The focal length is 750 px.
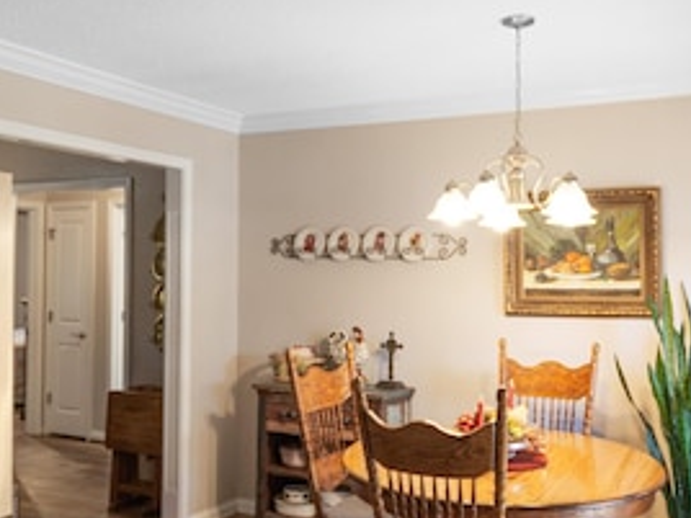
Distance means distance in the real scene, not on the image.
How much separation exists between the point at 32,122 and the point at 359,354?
1.89 meters

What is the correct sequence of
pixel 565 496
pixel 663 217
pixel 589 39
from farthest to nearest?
pixel 663 217
pixel 589 39
pixel 565 496

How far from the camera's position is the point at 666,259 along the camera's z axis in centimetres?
341

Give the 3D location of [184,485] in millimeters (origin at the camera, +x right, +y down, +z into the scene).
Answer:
(-861, 1239, 4186)

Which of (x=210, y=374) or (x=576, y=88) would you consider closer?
(x=576, y=88)

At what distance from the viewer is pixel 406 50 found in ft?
10.2

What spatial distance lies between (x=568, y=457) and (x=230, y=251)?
2534 millimetres

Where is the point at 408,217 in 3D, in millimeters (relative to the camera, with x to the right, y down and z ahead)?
(359, -224, 4100)

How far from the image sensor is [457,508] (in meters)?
2.07

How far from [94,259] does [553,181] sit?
433 cm

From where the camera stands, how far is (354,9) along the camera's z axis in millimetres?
2643

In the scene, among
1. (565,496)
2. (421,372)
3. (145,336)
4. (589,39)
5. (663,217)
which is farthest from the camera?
(145,336)

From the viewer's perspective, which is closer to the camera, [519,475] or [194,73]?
[519,475]

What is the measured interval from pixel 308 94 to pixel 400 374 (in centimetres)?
157

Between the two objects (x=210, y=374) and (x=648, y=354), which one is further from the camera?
(x=210, y=374)

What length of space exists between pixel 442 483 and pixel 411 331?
1849 millimetres

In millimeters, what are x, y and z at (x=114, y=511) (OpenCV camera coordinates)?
(-1373, 1529, 4676)

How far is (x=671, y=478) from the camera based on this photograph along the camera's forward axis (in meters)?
3.05

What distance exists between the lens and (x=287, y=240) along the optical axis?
14.7 feet

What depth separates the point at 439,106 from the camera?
398 centimetres

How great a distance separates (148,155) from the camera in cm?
400

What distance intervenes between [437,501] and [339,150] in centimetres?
260

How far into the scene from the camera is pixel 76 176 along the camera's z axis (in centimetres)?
575
